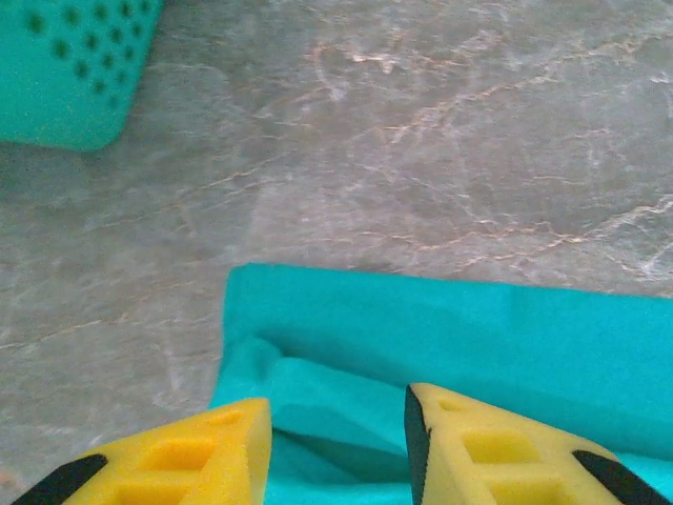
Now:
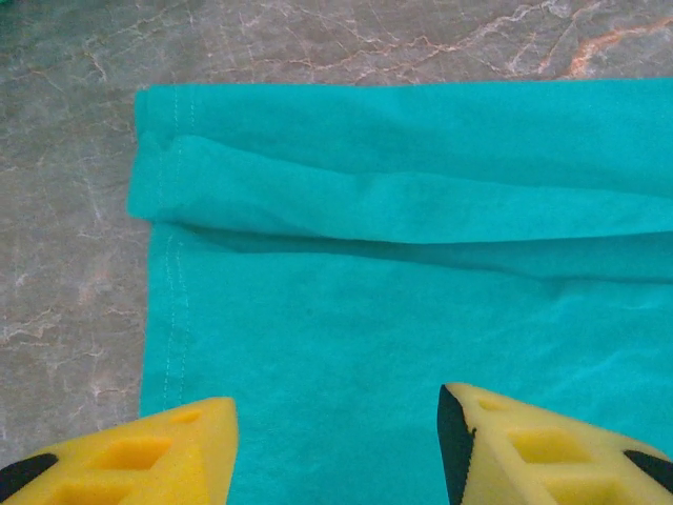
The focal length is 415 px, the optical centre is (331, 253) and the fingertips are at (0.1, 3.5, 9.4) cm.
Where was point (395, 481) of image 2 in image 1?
out of view
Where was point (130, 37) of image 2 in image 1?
[223, 191]
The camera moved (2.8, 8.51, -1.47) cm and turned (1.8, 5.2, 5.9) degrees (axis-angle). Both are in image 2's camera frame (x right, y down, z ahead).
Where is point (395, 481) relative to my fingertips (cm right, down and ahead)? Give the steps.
In image 1: out of view, so can't triangulate
Depth by eye ≈ 16.3 cm
Right of the camera = (x - centre x) × depth / focal length = (395 - 331) × 16.3 / 415 = 2.5 cm
Down from the camera = (y - centre y) × depth / focal length = (481 - 253) × 16.3 / 415 = 9.0 cm
From the fingertips = (right, down, depth) - fingertips = (2.5, 9.0, 16.3) - (0.1, 3.5, 9.4) = (2.4, 5.5, 6.9) cm
Between the fingers? no
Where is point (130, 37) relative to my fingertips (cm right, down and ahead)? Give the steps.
In image 1: (223, 191)
Lens distortion: small
Corrected for the turn = (223, 191) rotated by (-1.8, -5.2, -5.9) degrees = (177, 216)
Shift in y = 216 - 37 = 179 px
Pixels from centre = 216 - 253 = -37 px
Depth = (focal length × move down - pixels from centre × move ahead) / shift = (415 × 8.51 - (-37) × (-1.47)) / 179 = (3531.65 - 54.39) / 179 = 3477.26 / 179 = 19.4 cm
Right of the camera = (x - centre x) × depth / focal length = (130 - 331) × 19.4 / 415 = -9.4 cm
Down from the camera = (y - centre y) × depth / focal length = (37 - 253) × 19.4 / 415 = -10.1 cm
From the fingertips = (right, down, depth) - fingertips = (-9.4, -10.1, 19.4) - (0.1, 3.5, 9.4) = (-9.5, -13.6, 10.0) cm
Between the fingers? no
